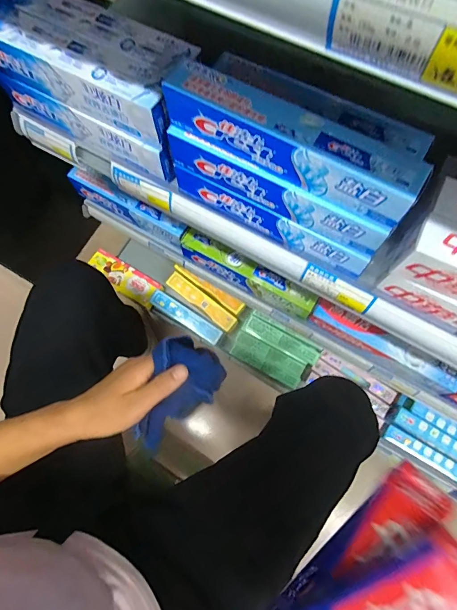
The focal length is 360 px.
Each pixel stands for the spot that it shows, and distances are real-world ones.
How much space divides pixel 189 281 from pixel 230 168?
0.446 m

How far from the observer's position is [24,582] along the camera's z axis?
0.912 ft

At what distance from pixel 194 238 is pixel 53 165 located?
29.31 inches

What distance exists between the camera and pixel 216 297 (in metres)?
0.723

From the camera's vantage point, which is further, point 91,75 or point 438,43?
point 91,75

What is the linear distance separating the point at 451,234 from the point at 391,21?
0.546ft

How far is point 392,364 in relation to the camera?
490 millimetres

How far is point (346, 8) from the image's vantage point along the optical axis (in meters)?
0.130

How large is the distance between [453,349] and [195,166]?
0.295 m

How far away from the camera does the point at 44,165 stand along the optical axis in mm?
1030

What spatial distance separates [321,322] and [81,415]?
32.8cm

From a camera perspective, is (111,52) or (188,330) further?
(188,330)

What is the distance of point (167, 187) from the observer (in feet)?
1.249

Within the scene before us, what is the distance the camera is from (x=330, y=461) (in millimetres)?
479

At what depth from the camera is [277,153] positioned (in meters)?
0.263

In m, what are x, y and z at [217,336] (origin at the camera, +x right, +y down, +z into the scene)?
(-0.022, 0.061, 0.710)

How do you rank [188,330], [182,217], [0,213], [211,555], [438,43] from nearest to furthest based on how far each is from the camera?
[438,43] < [182,217] < [211,555] < [188,330] < [0,213]

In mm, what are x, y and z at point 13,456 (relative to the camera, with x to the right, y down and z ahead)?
(-198, 139, 329)

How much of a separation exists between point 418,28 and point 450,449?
0.688 m

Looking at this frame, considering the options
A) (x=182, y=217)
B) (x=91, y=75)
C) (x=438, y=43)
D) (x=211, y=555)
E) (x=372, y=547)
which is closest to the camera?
(x=438, y=43)

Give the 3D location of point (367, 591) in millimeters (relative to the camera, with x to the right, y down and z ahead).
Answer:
(92, 190, 238)

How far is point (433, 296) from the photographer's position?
0.293 metres

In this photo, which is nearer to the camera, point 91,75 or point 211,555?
point 91,75
